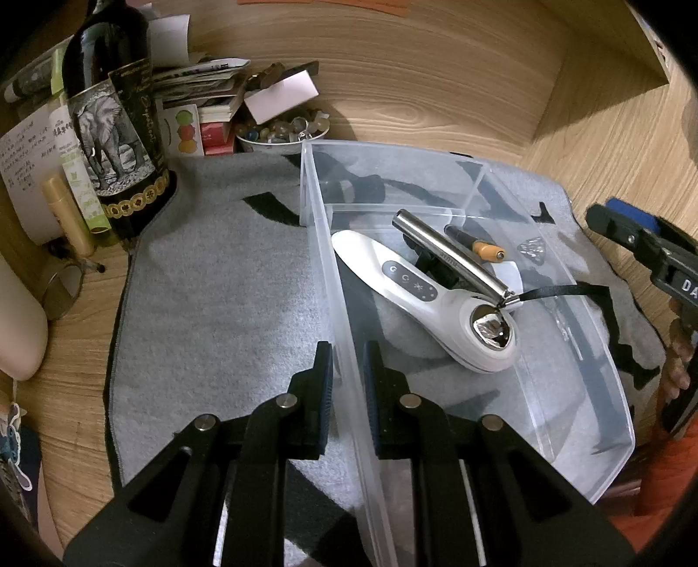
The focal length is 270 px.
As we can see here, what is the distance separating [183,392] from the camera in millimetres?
128

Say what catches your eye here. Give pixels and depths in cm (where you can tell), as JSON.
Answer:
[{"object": "cream cylinder", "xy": [18, 332]}, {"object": "dark wine bottle", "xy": [114, 122]}, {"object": "mat", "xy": [218, 297], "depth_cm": 16.9}, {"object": "silver metal tube", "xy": [449, 253], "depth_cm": 17.2}, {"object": "clear plastic bin", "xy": [580, 349]}]

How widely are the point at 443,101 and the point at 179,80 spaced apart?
13.89 inches

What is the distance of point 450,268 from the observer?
17.4cm

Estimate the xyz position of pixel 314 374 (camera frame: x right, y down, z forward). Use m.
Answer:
(-0.012, 0.033, 0.091)

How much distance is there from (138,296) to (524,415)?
11.66 inches

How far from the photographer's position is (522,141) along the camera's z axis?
0.391 metres

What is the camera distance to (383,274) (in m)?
0.175

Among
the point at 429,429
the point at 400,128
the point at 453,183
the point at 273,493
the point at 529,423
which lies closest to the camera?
the point at 273,493

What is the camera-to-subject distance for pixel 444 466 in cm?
5.1

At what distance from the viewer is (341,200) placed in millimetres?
207

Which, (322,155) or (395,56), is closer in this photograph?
(322,155)

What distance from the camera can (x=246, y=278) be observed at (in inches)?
7.10

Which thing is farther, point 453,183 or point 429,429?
point 453,183

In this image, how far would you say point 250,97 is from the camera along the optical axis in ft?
0.684

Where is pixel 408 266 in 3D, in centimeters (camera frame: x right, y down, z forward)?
(4.0, -1.1, 17.8)

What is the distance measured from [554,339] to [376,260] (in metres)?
0.183

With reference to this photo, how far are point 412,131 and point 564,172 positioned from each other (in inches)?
11.49
